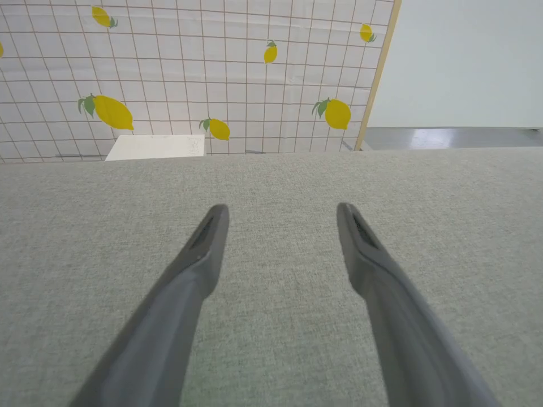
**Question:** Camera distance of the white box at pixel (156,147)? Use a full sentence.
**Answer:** In this image, the depth of the white box at pixel (156,147) is roughly 69.9 centimeters.

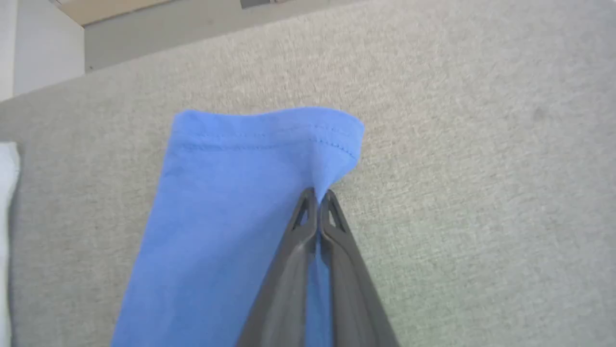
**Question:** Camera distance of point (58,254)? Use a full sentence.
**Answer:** In this image, the depth of point (58,254) is roughly 10.9 centimeters.

